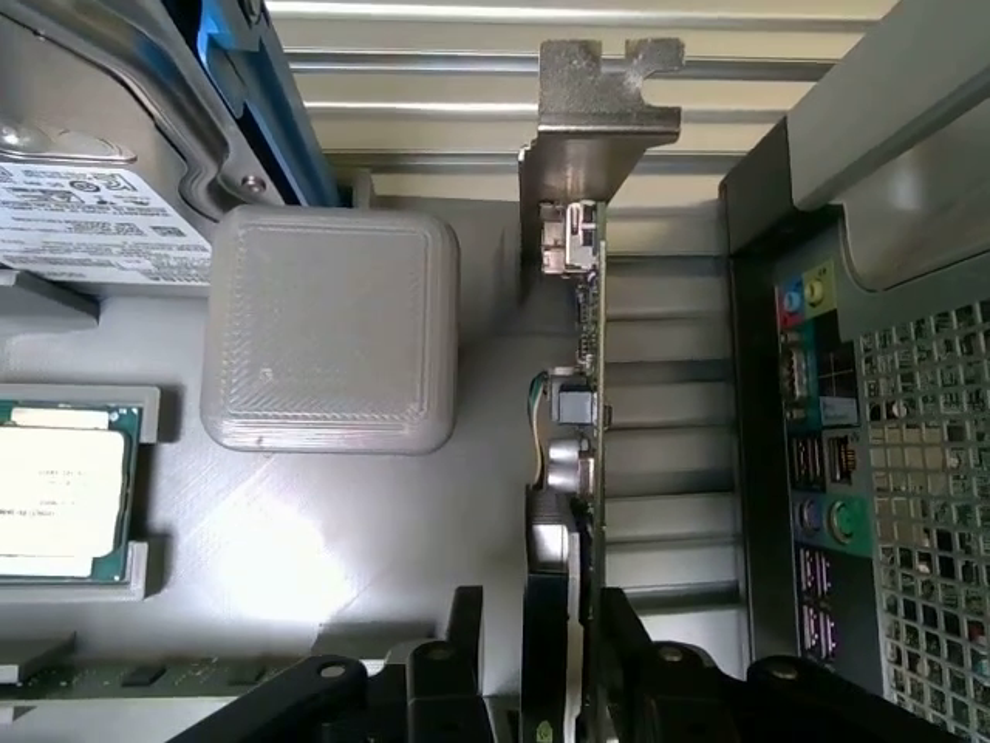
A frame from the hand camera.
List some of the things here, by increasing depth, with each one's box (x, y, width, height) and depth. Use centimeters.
1. gray plastic box: [201, 207, 258, 247], 6.6 cm
2. metal hard drive: [0, 0, 337, 293], 9.6 cm
3. green CPU processor: [0, 398, 142, 187], 17.9 cm

